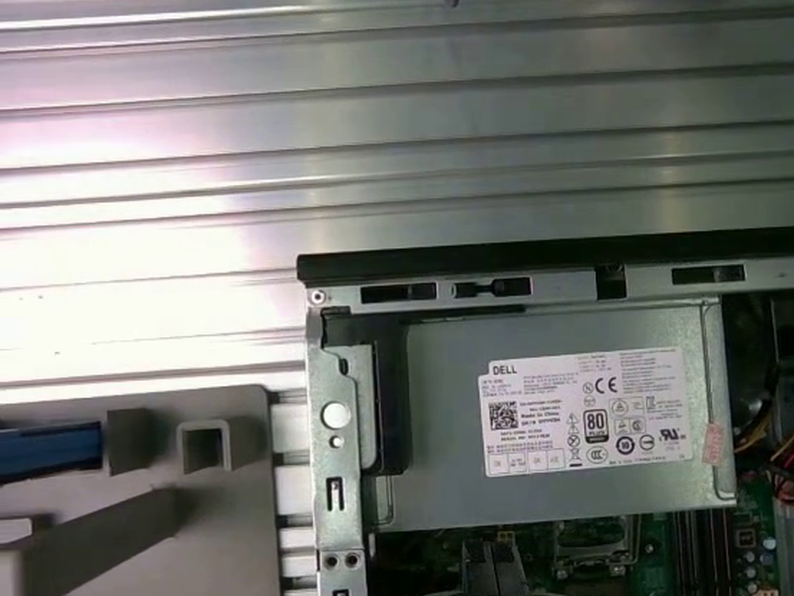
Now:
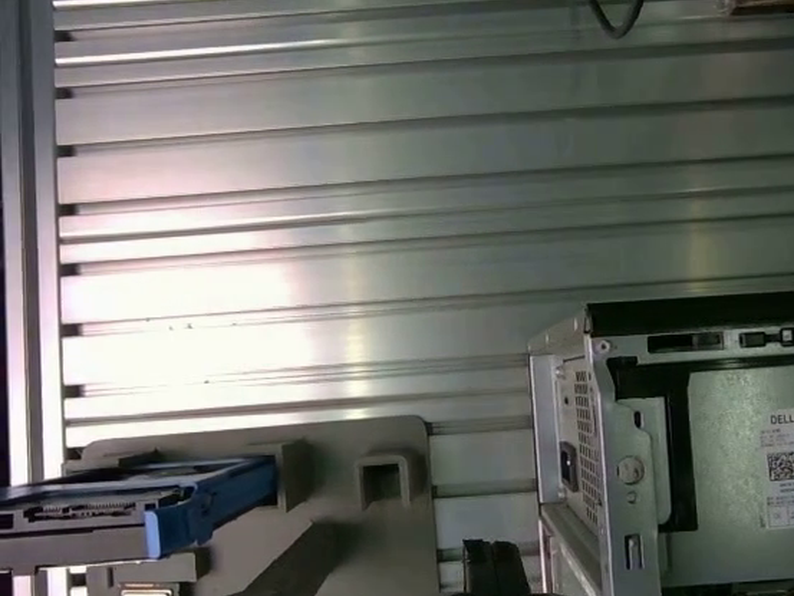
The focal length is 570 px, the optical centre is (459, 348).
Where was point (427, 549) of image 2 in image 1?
[266, 515]
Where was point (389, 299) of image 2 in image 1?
[234, 270]
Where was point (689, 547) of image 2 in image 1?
[410, 493]
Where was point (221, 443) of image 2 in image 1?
[65, 411]
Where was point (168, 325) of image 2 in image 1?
[20, 295]
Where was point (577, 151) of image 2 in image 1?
[422, 125]
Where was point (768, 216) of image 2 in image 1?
[610, 189]
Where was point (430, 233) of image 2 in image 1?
[275, 205]
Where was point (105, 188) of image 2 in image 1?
out of view
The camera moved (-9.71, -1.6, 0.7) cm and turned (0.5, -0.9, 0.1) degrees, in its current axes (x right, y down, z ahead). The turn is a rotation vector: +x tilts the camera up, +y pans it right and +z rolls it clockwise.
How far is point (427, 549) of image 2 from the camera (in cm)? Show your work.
Same point in image 1: (266, 515)
Lens distortion: small
Corrected for the turn = (266, 515) rotated by (-0.5, 0.9, -0.1) degrees = (276, 520)
Parallax in x = 276 − 427 = -151 px
Pixels from centre = 276 − 459 = -183 px
Depth = (focal length × move right − pixels from centre × move ahead) ÷ parallax = (570 × (-9.71) − (-183) × 0.7) ÷ (-151) = (-5534.7 − (-128.1)) ÷ (-151) = -5406.6 ÷ (-151) = 35.8 cm
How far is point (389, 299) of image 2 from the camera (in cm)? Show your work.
Same point in image 1: (234, 270)
Lens distortion: small
Corrected for the turn = (234, 270) rotated by (-0.5, 0.9, -0.1) degrees = (244, 276)
Parallax in x = 244 − 389 = -145 px
Pixels from centre = 244 − 459 = -215 px
Depth = (focal length × move right − pixels from centre × move ahead) ÷ parallax = (570 × (-9.71) − (-215) × 0.7) ÷ (-145) = (-5534.7 − (-150.5)) ÷ (-145) = -5384.2 ÷ (-145) = 37.1 cm
